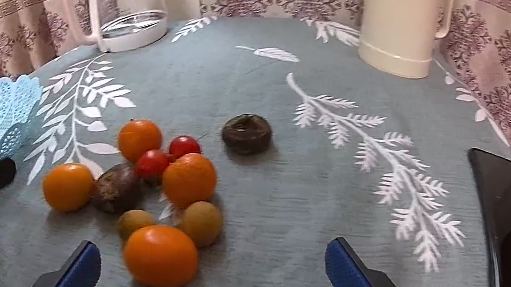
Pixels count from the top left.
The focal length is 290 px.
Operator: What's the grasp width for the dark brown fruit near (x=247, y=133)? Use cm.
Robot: about 4.2cm
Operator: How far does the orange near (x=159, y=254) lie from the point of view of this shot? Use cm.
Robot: about 14.8cm
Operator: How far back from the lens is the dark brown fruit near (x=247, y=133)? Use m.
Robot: about 0.236m
